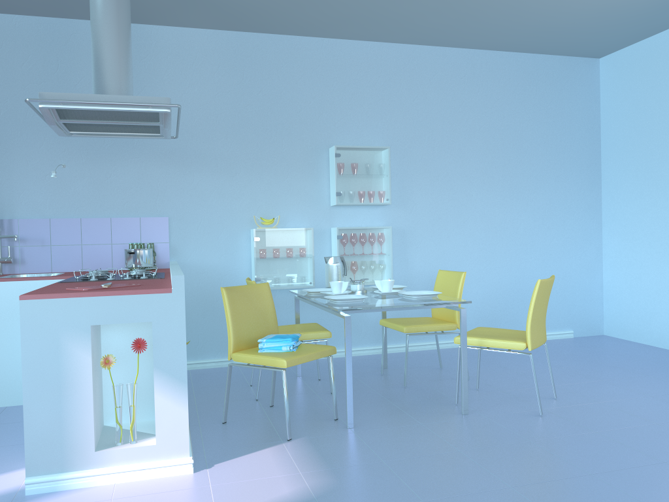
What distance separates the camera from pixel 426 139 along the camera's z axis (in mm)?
4764

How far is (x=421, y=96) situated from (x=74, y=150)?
2680 millimetres

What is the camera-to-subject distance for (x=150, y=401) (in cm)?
263

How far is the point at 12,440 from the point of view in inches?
110

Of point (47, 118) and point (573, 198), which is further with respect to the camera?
point (573, 198)

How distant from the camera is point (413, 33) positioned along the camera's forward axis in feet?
14.6

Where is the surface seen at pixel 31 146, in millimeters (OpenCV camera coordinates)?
(-2066, -711, 3952)

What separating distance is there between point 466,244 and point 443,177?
1.95 feet

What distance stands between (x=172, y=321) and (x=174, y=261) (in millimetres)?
1978

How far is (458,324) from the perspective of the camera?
12.2ft

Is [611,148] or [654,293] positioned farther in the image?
[611,148]

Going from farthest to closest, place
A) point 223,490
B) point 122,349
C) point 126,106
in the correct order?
point 126,106 > point 122,349 > point 223,490

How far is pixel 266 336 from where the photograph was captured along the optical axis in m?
2.97

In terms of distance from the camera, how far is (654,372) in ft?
12.6

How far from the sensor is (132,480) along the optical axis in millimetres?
2274

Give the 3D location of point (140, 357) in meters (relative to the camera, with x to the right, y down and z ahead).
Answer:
(-0.88, 0.48, 2.62)

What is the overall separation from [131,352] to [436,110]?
323 centimetres

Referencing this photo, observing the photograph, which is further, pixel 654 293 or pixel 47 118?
pixel 654 293

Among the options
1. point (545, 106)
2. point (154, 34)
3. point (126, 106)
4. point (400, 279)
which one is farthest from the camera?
point (545, 106)

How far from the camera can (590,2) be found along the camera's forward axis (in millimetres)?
3945

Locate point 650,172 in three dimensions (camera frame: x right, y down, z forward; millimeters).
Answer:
(2551, -636, 4679)

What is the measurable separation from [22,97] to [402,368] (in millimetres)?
3217

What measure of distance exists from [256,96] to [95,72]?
1487 millimetres
